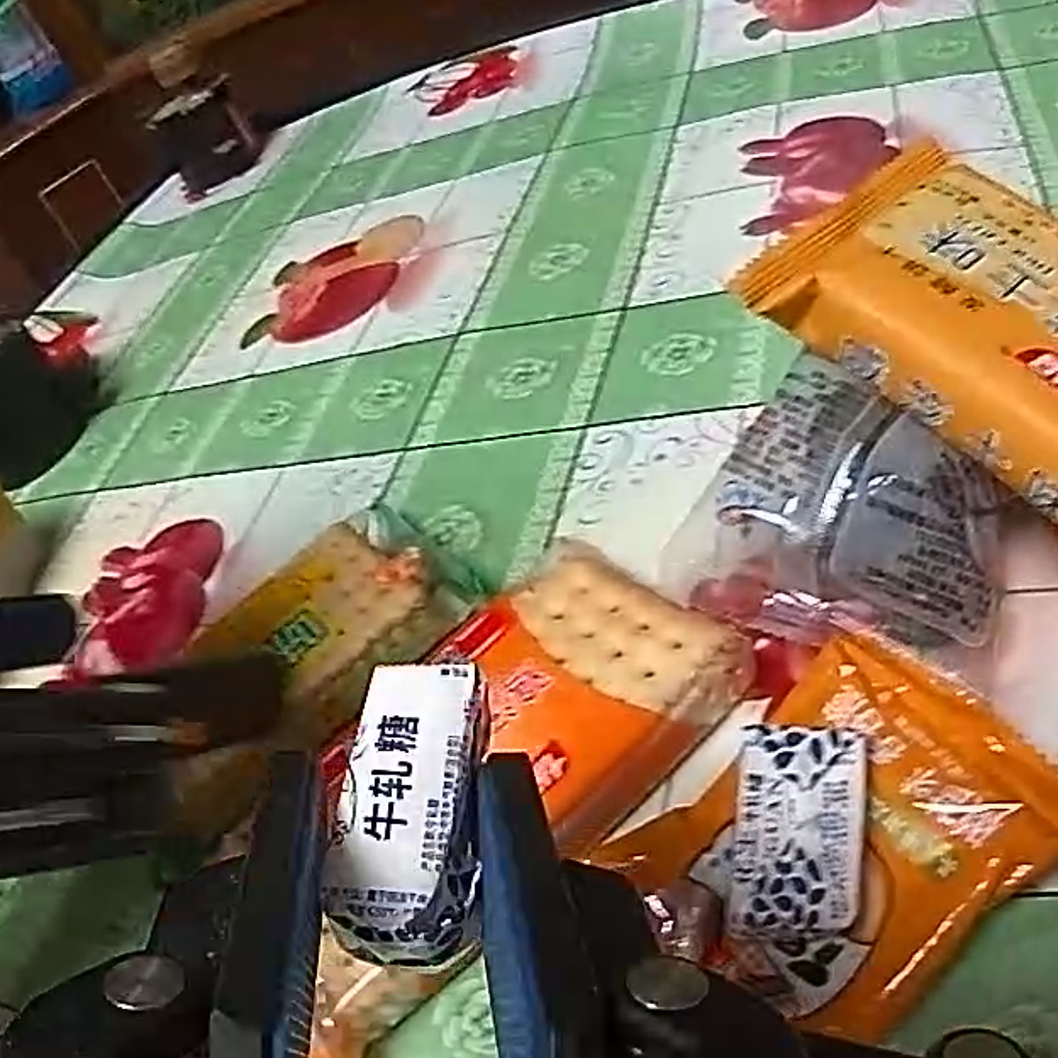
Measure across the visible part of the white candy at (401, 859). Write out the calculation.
Real size ≈ 3.5 cm
Edges: (399, 965), (407, 665)
Size in pixels = √((407 - 399)² + (965 - 665)²) = 300 px
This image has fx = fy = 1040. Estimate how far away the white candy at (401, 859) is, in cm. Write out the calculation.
Depth = focal length × real size / size in pixels = 1040 × 3.5 / 300 = 12.1 cm
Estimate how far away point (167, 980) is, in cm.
7.6
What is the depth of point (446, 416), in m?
0.33
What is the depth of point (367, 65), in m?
1.29
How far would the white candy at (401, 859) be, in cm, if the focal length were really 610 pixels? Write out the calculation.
Depth = focal length × real size / size in pixels = 610 × 3.5 / 300 = 7.1 cm
